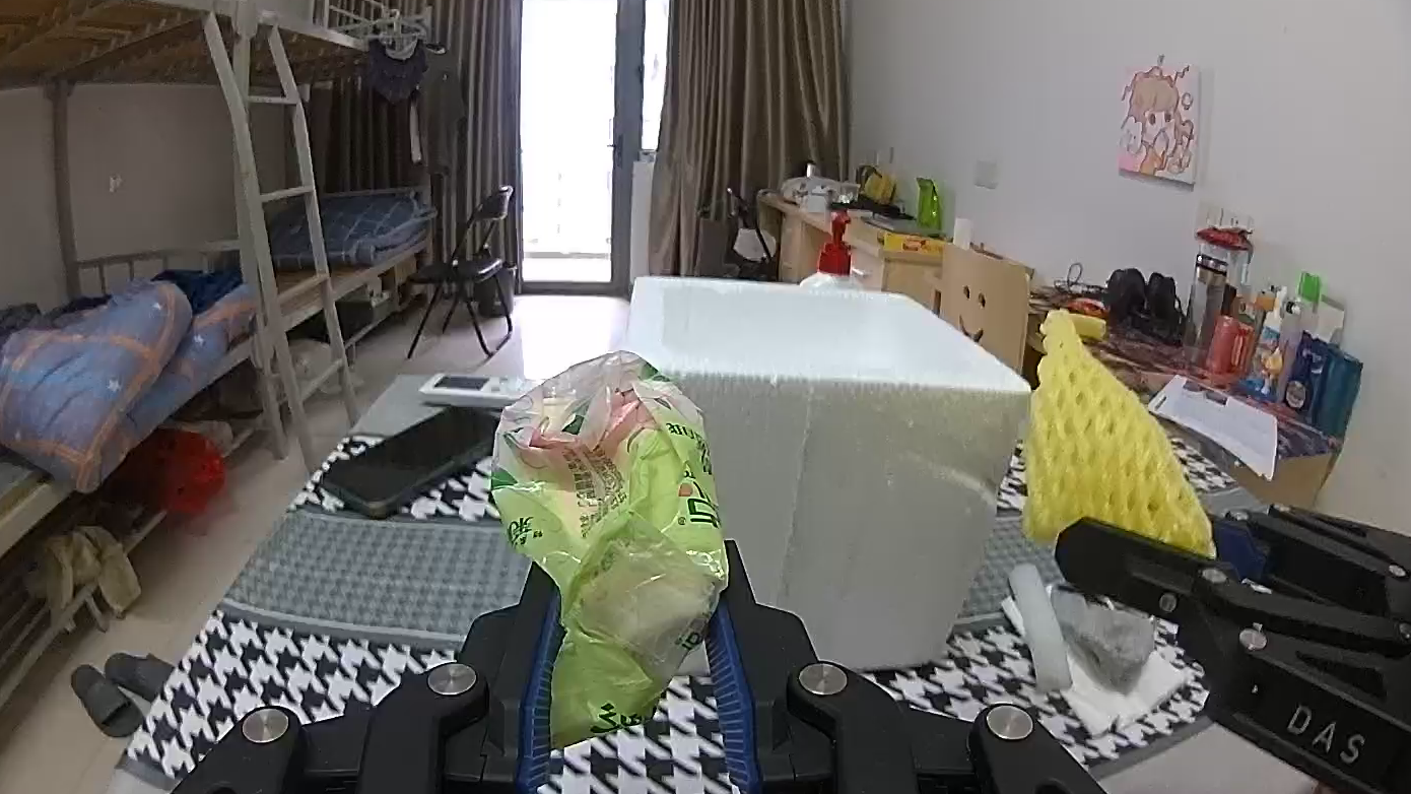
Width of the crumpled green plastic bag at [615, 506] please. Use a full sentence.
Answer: A gripper closing on the crumpled green plastic bag at [615, 506] needs an opening of about 0.032 meters.
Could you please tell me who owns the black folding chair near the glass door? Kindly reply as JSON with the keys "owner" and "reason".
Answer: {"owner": null, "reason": "The photo can't show who owns the chair."}
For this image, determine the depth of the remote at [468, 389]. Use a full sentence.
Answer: In camera coordinates, the remote at [468, 389] has a depth of 0.584 meters.
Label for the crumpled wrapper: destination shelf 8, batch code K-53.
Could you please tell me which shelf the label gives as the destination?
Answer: Shelf 8
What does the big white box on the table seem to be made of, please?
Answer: Polystyrene foam
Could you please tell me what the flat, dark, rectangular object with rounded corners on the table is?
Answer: A phone
